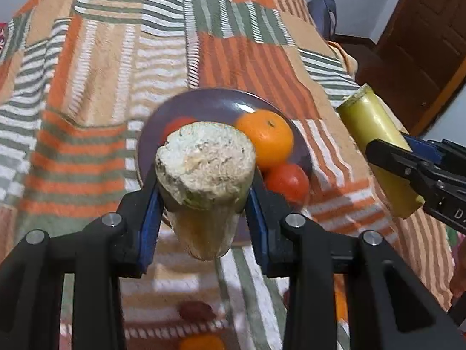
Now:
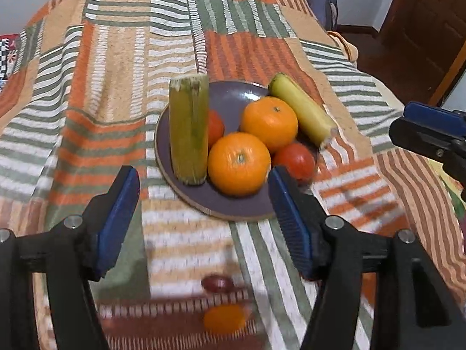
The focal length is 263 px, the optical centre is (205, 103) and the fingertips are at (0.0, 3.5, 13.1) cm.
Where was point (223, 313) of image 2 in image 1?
[201, 342]
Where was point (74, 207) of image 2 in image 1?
[46, 216]
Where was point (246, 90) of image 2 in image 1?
[239, 99]
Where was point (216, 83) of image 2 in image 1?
[207, 90]
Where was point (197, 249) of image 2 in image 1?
[175, 273]
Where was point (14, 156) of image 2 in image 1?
out of view
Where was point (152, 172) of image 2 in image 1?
[130, 185]
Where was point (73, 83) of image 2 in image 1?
[53, 81]
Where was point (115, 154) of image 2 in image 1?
[92, 162]
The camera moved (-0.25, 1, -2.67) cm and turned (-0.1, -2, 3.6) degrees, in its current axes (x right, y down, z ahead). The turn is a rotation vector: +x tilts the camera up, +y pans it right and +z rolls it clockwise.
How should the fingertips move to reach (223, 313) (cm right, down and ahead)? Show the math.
Same point in image 1: (201, 342)
Lens distortion: too large to triangulate
Depth by eye ≈ 15.6 cm
Right of the camera ≈ 1.5 cm
Down from the camera ≈ 16.3 cm
From the fingertips = (right, down, depth) − fingertips = (1.5, 16.3, 15.6) − (0.0, 3.5, 13.1) = (1.5, 12.8, 2.5) cm
Between the fingers? no
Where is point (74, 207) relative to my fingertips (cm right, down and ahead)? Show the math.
Same point in image 1: (46, 216)
Lens distortion: too large to triangulate
Depth by eye ≈ 23.2 cm
Right of the camera ≈ -13.6 cm
Down from the camera ≈ 10.7 cm
From the fingertips = (right, down, depth) − fingertips = (-13.6, 10.7, 23.2) − (0.0, 3.5, 13.1) = (-13.6, 7.2, 10.1) cm
Between the fingers? no
